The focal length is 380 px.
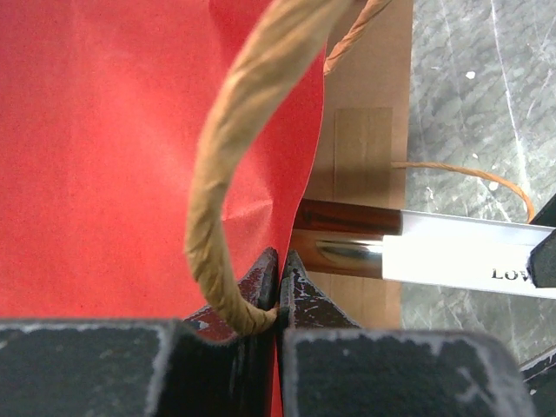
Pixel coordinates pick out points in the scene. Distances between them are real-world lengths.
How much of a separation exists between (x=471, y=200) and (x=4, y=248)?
1.129 ft

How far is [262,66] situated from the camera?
61mm

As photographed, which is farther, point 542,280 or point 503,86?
point 503,86

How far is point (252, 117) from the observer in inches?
2.48

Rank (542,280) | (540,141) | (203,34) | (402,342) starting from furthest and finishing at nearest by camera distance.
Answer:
1. (540,141)
2. (203,34)
3. (542,280)
4. (402,342)

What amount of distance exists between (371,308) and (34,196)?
24.4cm

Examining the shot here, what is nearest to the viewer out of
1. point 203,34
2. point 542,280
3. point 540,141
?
point 542,280

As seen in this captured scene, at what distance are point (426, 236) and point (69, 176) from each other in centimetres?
22.6

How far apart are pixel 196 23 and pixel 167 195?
0.109 metres

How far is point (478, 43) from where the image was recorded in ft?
1.005

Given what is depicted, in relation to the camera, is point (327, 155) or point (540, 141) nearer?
point (327, 155)

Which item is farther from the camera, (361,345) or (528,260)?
(528,260)

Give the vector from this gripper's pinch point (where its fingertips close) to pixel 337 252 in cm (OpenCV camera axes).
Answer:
(2.5, 0.1, 1.8)

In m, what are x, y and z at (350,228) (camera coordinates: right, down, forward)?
(0.034, 0.009, 0.173)

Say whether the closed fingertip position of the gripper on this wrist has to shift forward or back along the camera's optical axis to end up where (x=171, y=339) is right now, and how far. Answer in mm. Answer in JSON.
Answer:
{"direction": "back", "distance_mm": 114}

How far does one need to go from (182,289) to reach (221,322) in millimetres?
175

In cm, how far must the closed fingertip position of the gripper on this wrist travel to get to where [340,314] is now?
6.7

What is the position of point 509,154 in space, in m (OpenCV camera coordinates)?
(0.191, -0.045, 0.298)

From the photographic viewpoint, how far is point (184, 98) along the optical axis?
0.787ft

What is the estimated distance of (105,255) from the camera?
25.2cm

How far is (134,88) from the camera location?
24.8 cm

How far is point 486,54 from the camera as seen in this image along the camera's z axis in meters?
0.305

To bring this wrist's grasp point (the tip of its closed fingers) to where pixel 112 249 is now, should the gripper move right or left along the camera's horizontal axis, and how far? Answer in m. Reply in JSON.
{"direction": "left", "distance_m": 0.110}

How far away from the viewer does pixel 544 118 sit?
29.8 cm

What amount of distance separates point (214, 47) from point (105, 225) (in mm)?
134

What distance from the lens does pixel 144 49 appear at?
245mm

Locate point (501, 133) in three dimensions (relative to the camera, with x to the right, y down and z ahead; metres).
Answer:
(0.186, -0.062, 0.300)
